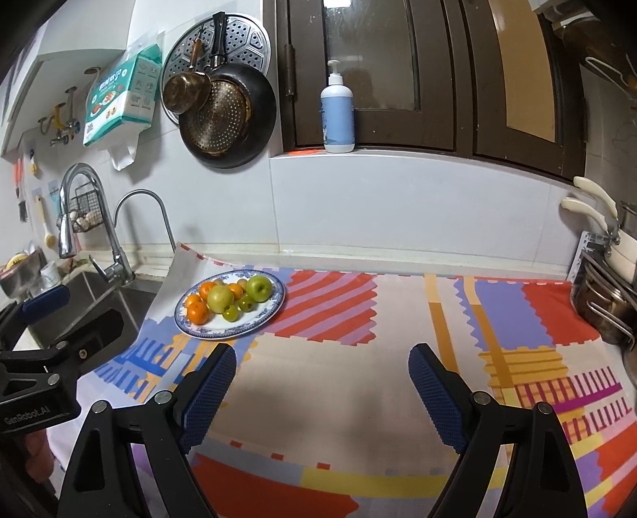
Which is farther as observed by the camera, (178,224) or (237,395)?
(178,224)

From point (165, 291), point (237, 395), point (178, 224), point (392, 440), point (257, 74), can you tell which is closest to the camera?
point (392, 440)

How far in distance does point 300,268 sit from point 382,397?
1.100ft

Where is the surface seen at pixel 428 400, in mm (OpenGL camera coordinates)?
(44, -56, -81)

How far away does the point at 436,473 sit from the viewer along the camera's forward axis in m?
0.164

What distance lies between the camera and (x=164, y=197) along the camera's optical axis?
55.5 cm

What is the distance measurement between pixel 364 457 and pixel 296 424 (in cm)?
8.7

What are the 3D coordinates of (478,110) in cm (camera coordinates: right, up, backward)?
(32.6, 31.3, -37.3)

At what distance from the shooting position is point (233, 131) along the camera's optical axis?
40.5cm

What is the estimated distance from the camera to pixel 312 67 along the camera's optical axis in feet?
1.357

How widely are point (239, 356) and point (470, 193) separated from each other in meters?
0.492

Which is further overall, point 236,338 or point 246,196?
point 246,196

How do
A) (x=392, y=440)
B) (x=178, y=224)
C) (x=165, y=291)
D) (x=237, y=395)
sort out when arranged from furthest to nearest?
(x=178, y=224)
(x=165, y=291)
(x=237, y=395)
(x=392, y=440)

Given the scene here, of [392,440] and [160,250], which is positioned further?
[160,250]

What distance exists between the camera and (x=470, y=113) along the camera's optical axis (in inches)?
15.07

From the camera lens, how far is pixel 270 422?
24.2 cm

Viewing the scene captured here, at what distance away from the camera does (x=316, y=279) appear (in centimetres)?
51.5

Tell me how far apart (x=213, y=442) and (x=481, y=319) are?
45.1cm

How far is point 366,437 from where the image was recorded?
0.721 feet

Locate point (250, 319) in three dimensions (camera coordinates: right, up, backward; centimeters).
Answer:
(-11.7, -10.2, -41.2)

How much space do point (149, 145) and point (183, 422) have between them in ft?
2.236

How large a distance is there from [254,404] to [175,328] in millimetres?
230

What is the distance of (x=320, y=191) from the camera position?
472 millimetres
